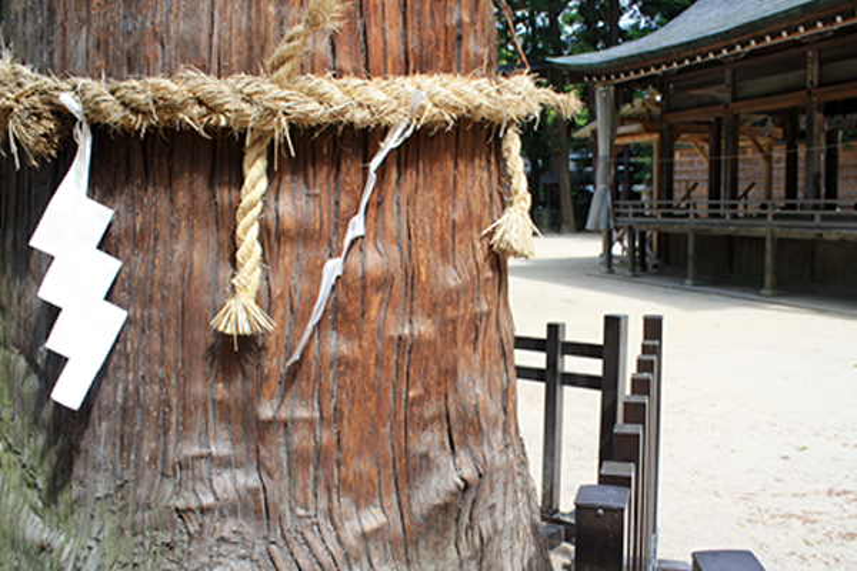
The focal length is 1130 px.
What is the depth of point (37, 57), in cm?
172.1
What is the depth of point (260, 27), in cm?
166.4
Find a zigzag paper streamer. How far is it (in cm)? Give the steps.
Location: (79, 273)
Opposite edges: (67, 93), (79, 407)
Size in pixels = √((79 − 67)² + (407 − 93)²) = 314 px
Real size ≈ 46.7 cm
Distance = focal length × real size ÷ size in pixels = 1130 × 46.7 ÷ 314 = 168.1 cm
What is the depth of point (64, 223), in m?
1.68
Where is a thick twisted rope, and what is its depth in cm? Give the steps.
Location: (247, 249)
Opposite edges: (240, 334), (260, 133)
Size in pixels = √((260 − 240)² + (334 − 133)²) = 202 px
Real size ≈ 29.6 cm
Distance = focal length × real size ÷ size in pixels = 1130 × 29.6 ÷ 202 = 165.6 cm
